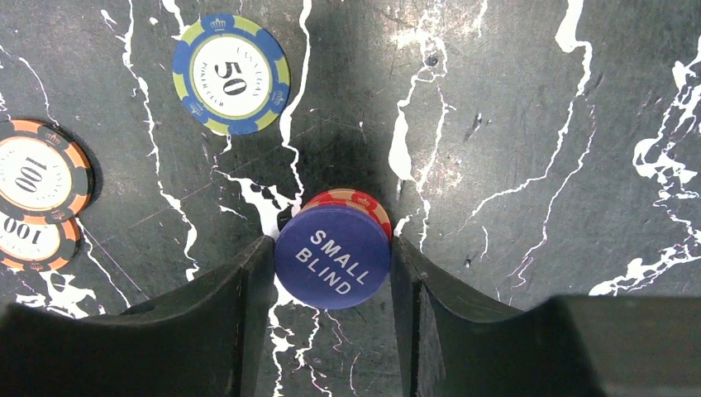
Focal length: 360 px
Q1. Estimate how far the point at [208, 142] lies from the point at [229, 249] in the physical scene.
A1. Roughly 2 inches

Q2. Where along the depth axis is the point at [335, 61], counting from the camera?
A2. Roughly 5 inches

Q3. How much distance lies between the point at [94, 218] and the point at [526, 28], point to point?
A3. Roughly 7 inches

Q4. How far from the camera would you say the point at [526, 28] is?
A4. Roughly 5 inches

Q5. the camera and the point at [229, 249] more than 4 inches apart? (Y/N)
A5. Y

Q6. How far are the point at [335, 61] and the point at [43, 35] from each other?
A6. Roughly 4 inches

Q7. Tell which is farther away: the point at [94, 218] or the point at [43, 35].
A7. The point at [94, 218]

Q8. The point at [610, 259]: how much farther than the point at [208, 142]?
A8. Roughly 1 inch

